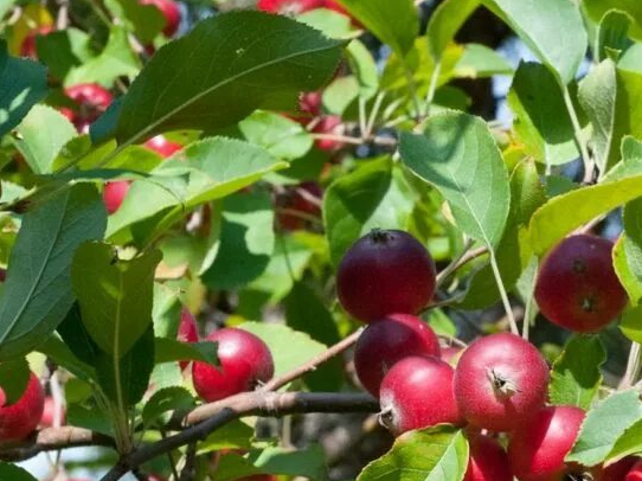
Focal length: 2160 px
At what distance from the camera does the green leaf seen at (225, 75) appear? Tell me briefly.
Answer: 0.60 meters, roughly.
